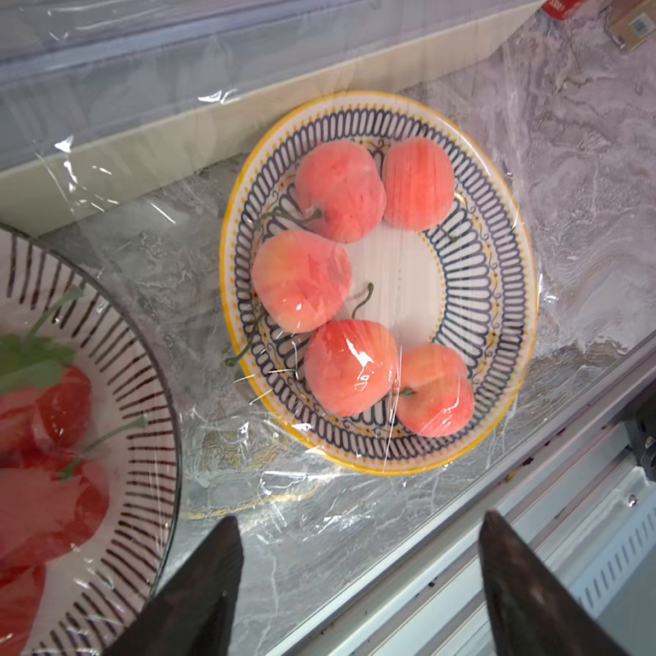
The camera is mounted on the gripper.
Which way should a virtual pan shift the view, left or right, so that the plastic wrap at pixel (568, 130) drifts toward the edge?
=> left
Sweeping sideways from the photo's centre, which direction gets you to the plate at pixel (451, 276) before you hit the edge, left or right?
=> right
